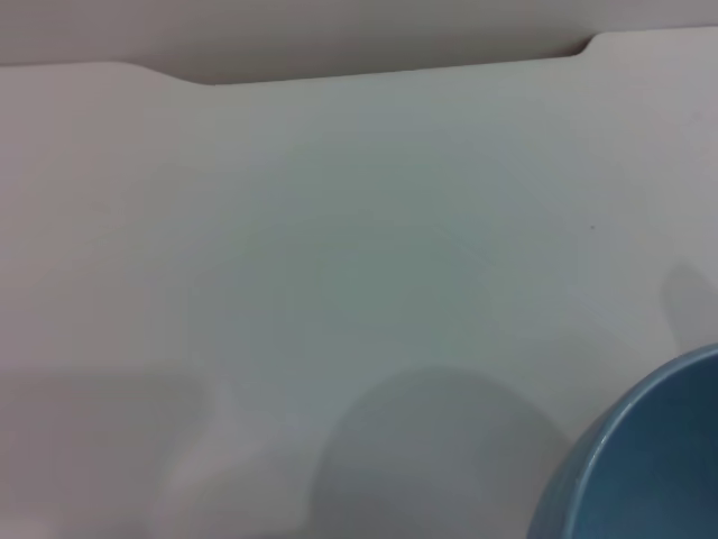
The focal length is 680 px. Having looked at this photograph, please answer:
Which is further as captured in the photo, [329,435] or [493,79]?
[493,79]

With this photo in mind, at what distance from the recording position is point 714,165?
0.496m

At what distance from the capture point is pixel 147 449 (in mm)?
264

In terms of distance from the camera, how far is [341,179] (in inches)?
14.53

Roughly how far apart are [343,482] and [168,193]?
0.158 meters

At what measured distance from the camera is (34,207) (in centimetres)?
30.5

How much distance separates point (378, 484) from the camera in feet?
0.931

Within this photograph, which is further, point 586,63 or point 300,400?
point 586,63

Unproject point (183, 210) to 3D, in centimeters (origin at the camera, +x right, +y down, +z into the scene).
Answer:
(-8.0, -3.0, 32.8)

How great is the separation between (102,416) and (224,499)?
2.25 inches

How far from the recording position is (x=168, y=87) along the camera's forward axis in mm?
369

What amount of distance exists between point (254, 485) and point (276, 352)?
0.058 m

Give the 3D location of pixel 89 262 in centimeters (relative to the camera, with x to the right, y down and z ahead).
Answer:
(-11.4, -0.4, 29.9)

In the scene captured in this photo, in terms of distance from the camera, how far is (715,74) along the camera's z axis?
570 mm

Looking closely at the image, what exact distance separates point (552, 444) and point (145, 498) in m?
0.183

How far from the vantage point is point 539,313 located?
14.29 inches

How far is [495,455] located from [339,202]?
0.148 metres

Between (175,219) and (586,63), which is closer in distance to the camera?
(175,219)

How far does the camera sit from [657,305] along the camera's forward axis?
396 mm

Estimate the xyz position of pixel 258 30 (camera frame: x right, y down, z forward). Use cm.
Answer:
(-5.6, -14.6, 41.7)

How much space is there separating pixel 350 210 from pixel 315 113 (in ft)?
0.226
